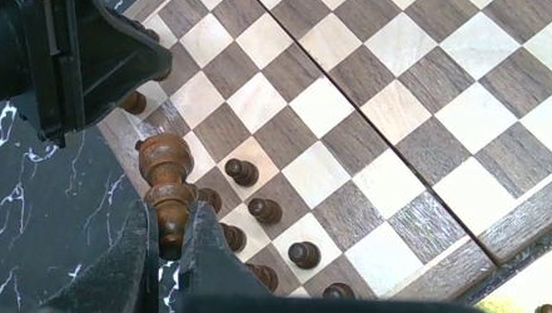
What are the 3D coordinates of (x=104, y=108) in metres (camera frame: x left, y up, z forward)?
(0.096, 0.027, 0.292)

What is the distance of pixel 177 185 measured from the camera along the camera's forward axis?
0.500 ft

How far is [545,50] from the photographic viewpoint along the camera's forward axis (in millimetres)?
311

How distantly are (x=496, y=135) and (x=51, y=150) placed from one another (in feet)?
1.036

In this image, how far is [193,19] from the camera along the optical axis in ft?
1.237

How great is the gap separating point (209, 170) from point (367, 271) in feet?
0.375

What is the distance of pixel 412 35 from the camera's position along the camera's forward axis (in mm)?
332

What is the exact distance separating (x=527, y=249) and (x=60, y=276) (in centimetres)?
30.5

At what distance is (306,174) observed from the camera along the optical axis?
1.082ft

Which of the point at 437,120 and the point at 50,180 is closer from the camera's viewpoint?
the point at 437,120

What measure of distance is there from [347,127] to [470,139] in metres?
0.066

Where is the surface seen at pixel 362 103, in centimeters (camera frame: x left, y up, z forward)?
(-5.0, 3.2, 33.0)

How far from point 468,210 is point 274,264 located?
0.360ft

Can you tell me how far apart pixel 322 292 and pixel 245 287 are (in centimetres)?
23.5

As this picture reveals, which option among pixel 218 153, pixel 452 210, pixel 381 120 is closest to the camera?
pixel 452 210

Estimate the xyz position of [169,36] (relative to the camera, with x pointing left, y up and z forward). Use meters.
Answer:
(0.076, 0.085, 0.379)

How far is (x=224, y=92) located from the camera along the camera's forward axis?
35.7cm

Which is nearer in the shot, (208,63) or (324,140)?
(324,140)

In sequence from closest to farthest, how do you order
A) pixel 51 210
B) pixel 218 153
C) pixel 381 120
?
pixel 381 120
pixel 218 153
pixel 51 210

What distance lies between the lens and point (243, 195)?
338 millimetres

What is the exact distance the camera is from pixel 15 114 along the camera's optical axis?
0.435 m

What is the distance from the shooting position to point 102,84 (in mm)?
287

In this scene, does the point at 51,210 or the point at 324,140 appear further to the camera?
the point at 51,210
